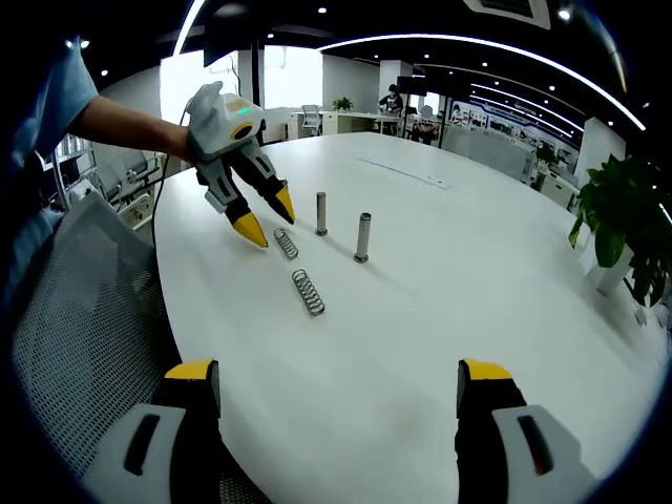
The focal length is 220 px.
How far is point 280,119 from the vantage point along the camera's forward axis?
160.18 inches

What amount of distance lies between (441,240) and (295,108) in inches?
204.91

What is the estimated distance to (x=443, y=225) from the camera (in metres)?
0.333

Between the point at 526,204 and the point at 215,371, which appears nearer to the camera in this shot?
the point at 215,371

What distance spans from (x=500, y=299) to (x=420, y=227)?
164mm

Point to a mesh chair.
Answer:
[84, 316]

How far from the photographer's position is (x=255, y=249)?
10.66 inches

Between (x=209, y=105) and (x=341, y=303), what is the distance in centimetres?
23.6

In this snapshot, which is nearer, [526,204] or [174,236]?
[174,236]

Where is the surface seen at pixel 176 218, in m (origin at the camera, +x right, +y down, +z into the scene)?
(-0.316, -0.081, 0.340)

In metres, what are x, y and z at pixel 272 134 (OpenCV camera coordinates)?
(-1.497, -2.792, 4.203)

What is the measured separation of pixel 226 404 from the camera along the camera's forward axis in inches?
4.93

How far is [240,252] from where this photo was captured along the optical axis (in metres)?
0.266

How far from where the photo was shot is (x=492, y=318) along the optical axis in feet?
0.627

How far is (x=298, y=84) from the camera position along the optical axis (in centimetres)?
373.3

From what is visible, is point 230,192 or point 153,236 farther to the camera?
point 153,236

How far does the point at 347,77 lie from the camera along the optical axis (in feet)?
13.634

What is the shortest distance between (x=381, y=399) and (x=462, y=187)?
547 millimetres
